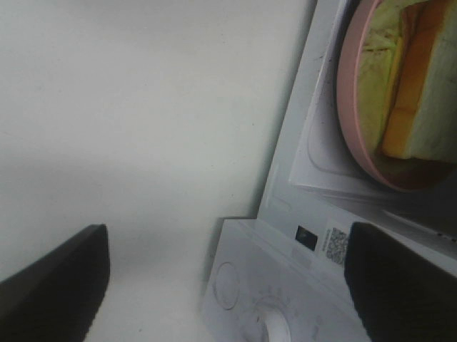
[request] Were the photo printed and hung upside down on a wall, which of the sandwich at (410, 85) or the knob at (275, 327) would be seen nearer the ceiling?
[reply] The knob.
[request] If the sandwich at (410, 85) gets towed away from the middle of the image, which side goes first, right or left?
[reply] Right.
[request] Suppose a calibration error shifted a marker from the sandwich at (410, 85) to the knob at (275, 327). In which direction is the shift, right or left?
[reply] Left.
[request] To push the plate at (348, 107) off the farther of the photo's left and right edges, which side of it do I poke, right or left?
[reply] Right.
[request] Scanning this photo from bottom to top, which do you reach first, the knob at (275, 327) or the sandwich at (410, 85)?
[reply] The knob.
